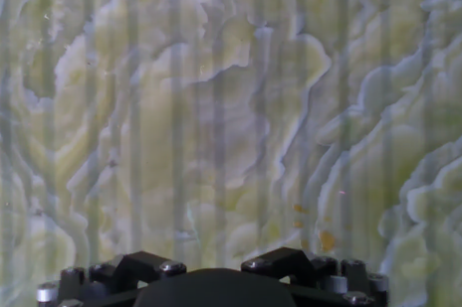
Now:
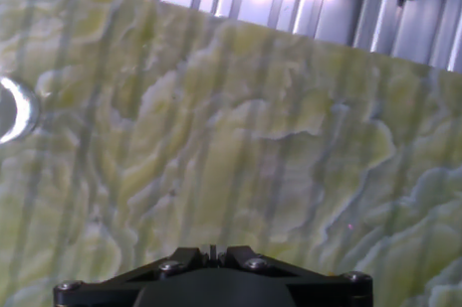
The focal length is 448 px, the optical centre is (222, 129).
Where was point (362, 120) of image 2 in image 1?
[290, 38]
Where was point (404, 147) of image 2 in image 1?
[339, 55]
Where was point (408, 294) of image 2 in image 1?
[384, 206]
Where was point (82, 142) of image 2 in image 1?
[3, 134]
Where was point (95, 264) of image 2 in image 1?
[48, 261]
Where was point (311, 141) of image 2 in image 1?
[243, 73]
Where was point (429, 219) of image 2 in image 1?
[384, 122]
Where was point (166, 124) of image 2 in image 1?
[88, 93]
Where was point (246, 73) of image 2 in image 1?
[158, 19]
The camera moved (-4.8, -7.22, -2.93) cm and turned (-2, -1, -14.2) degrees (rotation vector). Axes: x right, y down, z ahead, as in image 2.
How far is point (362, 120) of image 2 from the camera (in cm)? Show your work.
In image 1: (290, 38)
Lens distortion: small
Without the rotation = (290, 38) rotated by (2, 1, 14.2) degrees = (321, 42)
Parallax in y = 42 - 120 = -78 px
Pixels from centre = 42 - 129 = -87 px
Depth = (focal length * move down - pixels from centre * move ahead) / parallax = (448 * (-7.22) - (-87) * (-2.93)) / (-78) = (-3234.56 - 254.91) / (-78) = -3489.47 / (-78) = 44.7 cm
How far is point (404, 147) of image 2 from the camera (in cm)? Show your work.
In image 1: (339, 55)
Lens distortion: small
Without the rotation = (339, 55) rotated by (2, 1, 14.2) degrees = (365, 71)
Parallax in y = 71 - 147 = -76 px
Pixels from centre = 71 - 129 = -58 px
Depth = (focal length * move down - pixels from centre * move ahead) / parallax = (448 * (-7.22) - (-58) * (-2.93)) / (-76) = (-3234.56 - 169.94) / (-76) = -3404.5 / (-76) = 44.8 cm
